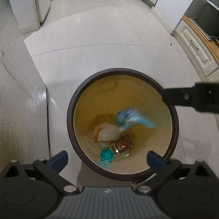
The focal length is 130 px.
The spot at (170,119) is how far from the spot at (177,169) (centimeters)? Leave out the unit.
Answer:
23.6
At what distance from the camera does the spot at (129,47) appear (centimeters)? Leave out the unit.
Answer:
71.0
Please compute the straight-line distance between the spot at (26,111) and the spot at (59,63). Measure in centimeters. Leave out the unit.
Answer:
42.8
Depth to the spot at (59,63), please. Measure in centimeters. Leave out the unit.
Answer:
59.1
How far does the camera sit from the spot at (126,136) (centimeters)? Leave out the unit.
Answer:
48.8
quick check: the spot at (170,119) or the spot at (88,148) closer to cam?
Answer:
spot at (170,119)
